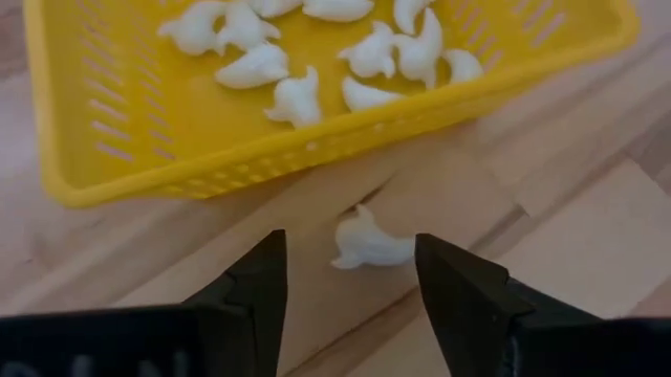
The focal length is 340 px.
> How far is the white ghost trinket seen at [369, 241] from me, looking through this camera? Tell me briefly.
5.1 in or so.
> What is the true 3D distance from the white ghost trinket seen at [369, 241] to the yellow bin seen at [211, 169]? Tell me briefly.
Estimated: 2.7 in.
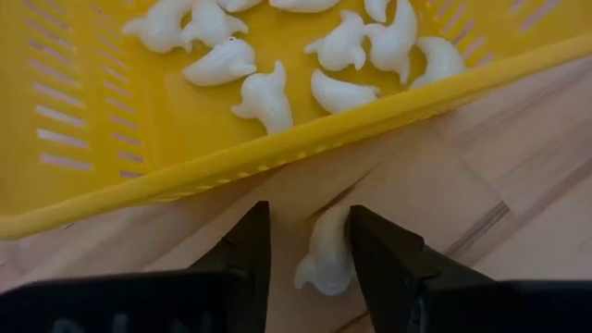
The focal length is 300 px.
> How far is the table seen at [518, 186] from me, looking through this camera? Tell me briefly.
3.9 in or so.
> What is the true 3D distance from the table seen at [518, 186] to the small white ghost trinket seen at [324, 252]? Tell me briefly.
Estimated: 2.7 in.
